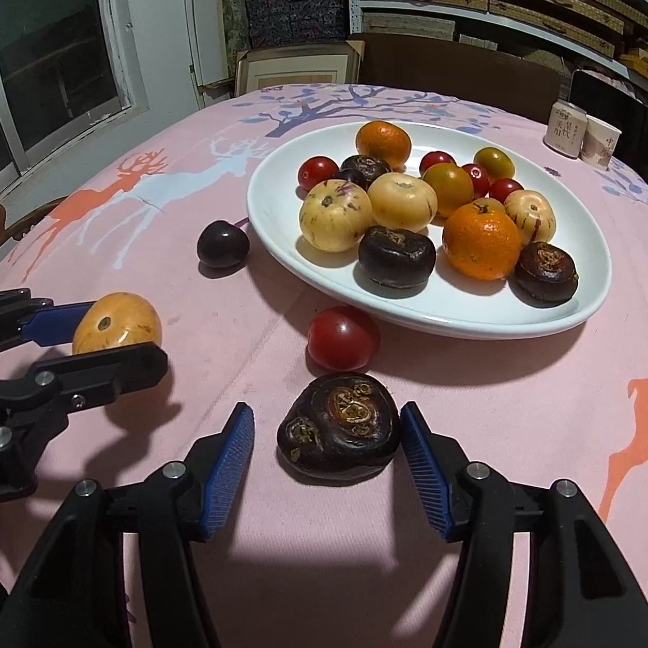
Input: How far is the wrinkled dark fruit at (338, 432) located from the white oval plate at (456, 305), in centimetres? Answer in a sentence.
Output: The straight-line distance between the wrinkled dark fruit at (338, 432) and the white oval plate at (456, 305) is 9.5 centimetres.
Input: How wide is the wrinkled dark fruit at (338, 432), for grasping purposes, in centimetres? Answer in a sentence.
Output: The true width of the wrinkled dark fruit at (338, 432) is 4.4 centimetres.
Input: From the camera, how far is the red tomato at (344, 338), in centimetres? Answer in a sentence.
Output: From the lens, the red tomato at (344, 338) is about 13.1 centimetres away.
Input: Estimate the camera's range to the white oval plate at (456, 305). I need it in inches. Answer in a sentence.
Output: The distance between the lens and the white oval plate at (456, 305) is 6.3 inches.
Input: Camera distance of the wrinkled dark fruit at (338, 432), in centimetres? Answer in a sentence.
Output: Along the camera's viewing axis, the wrinkled dark fruit at (338, 432) is 10.6 centimetres out.
